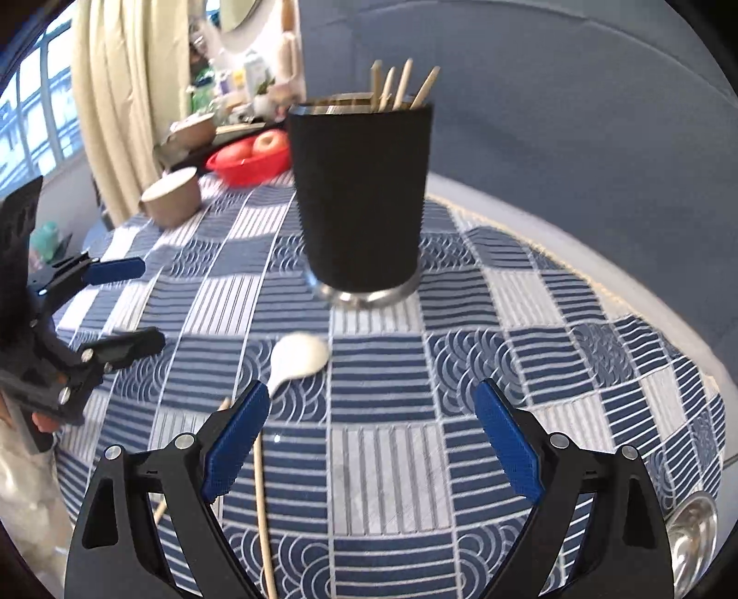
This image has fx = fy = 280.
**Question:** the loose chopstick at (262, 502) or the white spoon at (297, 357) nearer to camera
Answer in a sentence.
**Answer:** The loose chopstick is in front.

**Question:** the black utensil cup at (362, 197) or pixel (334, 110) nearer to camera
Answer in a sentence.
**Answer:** Pixel (334, 110) is in front.

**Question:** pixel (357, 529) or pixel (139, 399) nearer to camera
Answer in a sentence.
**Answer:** Pixel (357, 529) is in front.

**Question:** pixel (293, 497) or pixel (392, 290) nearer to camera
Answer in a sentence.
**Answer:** Pixel (293, 497) is in front.

